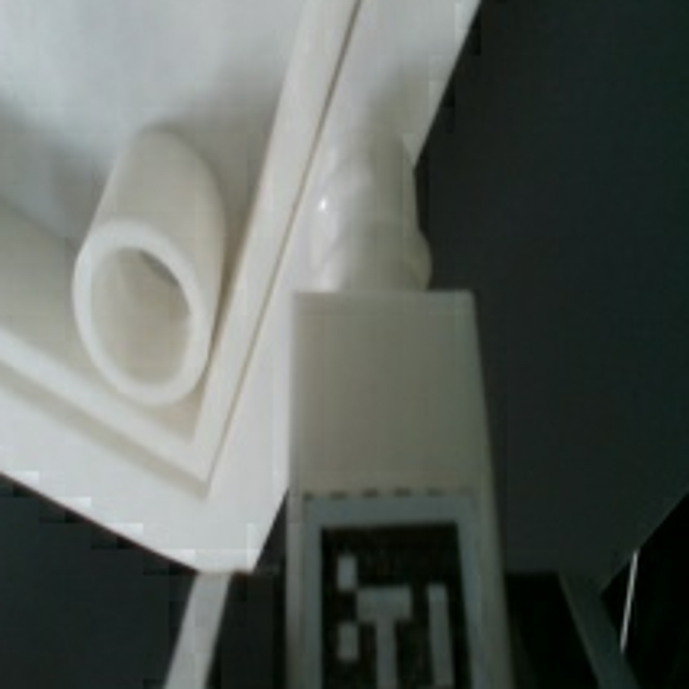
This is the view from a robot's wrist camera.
### Between pixel (596,212) and pixel (528,544), which is further from where the shot was taken? Reply in plain English.
Pixel (528,544), by depth.

### how far is pixel (667,40) from pixel (245,229) in real life
Answer in millimeters. Reply in plain English.
Around 117 mm, point to point.

### quick q: pixel (245,229) under 63 mm from the cam? Answer yes or no.
No

